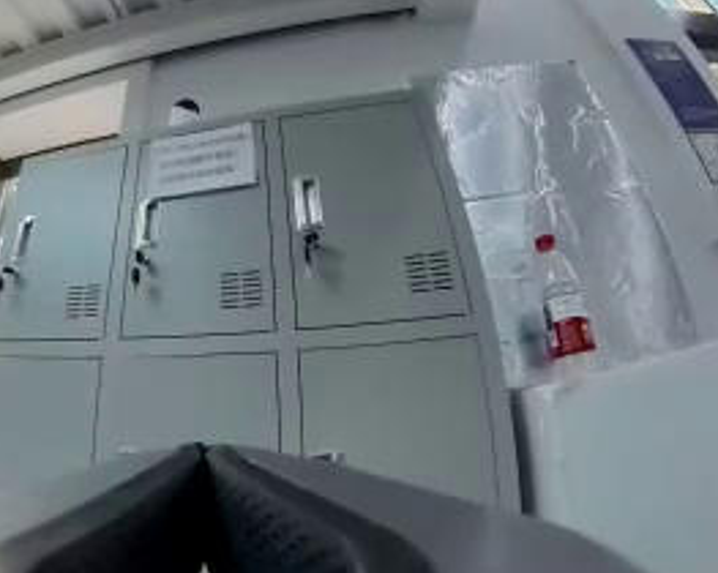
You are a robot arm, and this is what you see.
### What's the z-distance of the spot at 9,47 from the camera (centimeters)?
125.3 centimeters

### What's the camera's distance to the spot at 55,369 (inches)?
22.2 inches

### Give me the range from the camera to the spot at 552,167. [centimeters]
84.3 centimeters

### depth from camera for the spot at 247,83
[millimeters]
1393 millimeters

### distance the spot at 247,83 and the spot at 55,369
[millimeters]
1242 millimeters

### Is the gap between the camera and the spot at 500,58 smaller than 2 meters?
Yep

